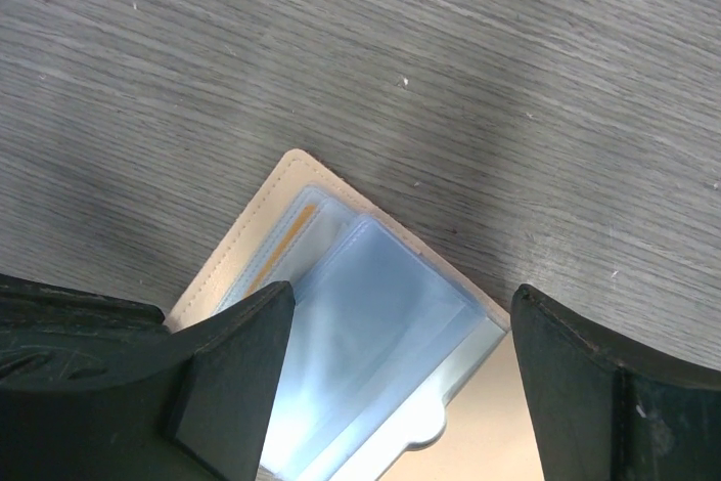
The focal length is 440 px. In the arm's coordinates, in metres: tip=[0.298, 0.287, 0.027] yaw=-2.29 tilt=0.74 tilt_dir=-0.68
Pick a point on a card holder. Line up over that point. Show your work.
Card holder: pixel (385, 319)
Where the gripper would land: (399, 293)
Gap right in the image ≈ -0.005 m
Gap up in the image ≈ -0.010 m
Image right, in the arm's axes = (cos(yaw), sin(yaw)) = (cos(-2.29), sin(-2.29)) = (-0.659, -0.752)
Image up, in the arm's axes = (-sin(yaw), cos(yaw)) = (0.752, -0.659)
Move = gap right × image right + gap up × image up = -0.005 × (-0.659, -0.752) + (-0.010) × (0.752, -0.659) = (-0.004, 0.010) m
Target = tip + move = (0.298, 0.287) + (-0.004, 0.010) = (0.294, 0.297) m
Length of the move = √((-0.004)² + 0.010²) = 0.011 m
Lined up before moving (within 0.02 m)? 0.011 < 0.02, so yes
